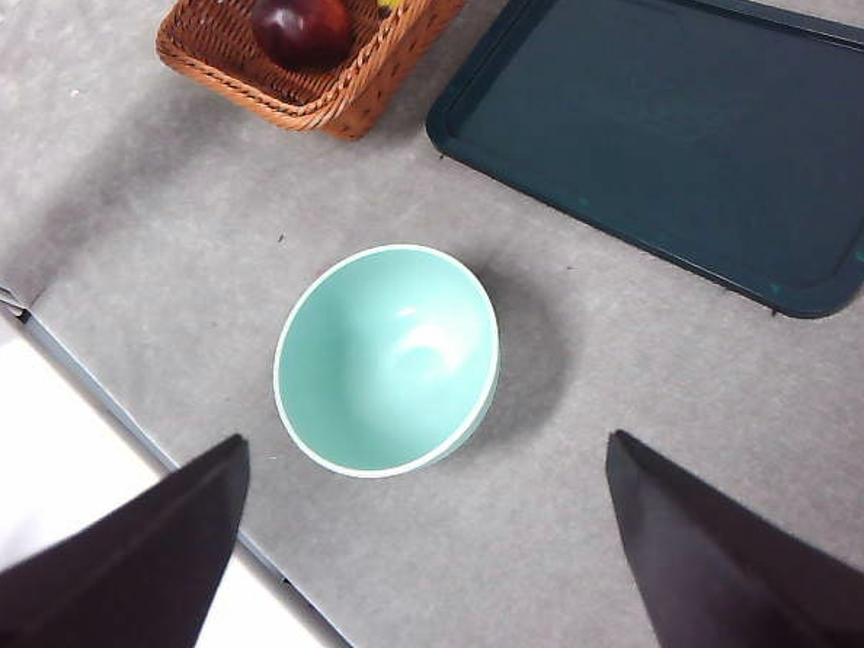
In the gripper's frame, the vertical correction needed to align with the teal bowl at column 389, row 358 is 10 centimeters down.
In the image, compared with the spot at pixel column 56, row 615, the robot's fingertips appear higher.
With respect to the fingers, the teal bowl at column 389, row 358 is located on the left.
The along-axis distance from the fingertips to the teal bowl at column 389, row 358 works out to 24 centimeters.
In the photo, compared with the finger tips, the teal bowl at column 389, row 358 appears higher.
